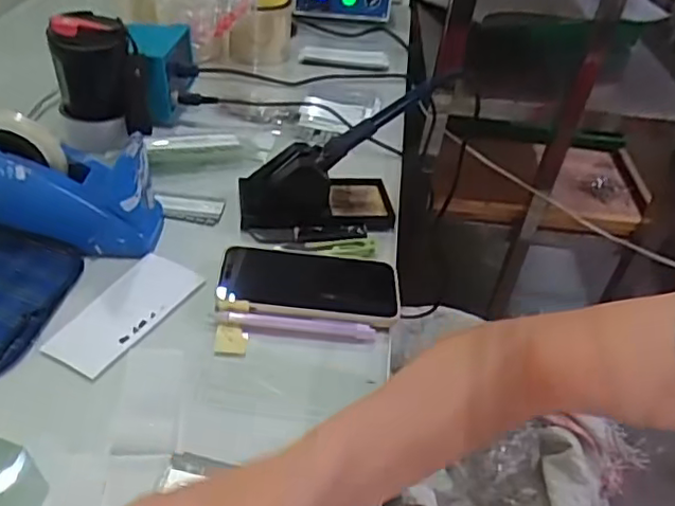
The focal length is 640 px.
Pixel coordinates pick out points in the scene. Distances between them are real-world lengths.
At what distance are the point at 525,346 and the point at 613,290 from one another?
3.984 feet

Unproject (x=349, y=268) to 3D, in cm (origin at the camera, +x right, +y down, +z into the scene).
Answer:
(1.0, 1.5, 60.9)

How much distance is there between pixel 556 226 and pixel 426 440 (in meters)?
1.15

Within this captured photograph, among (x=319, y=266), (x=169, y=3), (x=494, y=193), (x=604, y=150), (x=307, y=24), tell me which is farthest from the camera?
(x=604, y=150)

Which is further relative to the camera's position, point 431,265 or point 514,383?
point 431,265

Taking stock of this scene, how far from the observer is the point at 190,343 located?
0.52m

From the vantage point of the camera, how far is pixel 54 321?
0.52 metres

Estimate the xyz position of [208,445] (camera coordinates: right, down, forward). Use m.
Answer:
(-0.093, 0.138, 0.454)

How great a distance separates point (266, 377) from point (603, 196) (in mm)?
1226

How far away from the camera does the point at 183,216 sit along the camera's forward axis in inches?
25.88

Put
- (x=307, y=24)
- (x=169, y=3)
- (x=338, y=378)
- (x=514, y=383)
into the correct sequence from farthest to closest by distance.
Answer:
1. (x=307, y=24)
2. (x=169, y=3)
3. (x=338, y=378)
4. (x=514, y=383)

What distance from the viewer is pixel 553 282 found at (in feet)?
5.16

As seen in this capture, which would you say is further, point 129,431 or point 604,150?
point 604,150

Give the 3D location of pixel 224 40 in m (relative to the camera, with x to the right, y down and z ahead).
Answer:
(-0.167, -0.312, 0.925)

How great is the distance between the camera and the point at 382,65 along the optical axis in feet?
3.40

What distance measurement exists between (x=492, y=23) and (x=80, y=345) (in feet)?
3.97

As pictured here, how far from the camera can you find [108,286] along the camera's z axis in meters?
0.56

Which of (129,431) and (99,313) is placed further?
(99,313)

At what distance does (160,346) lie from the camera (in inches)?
20.17

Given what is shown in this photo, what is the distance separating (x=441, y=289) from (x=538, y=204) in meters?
0.29

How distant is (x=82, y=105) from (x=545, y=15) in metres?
1.15

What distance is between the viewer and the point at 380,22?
1.16 m

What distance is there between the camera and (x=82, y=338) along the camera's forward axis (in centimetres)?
50.5
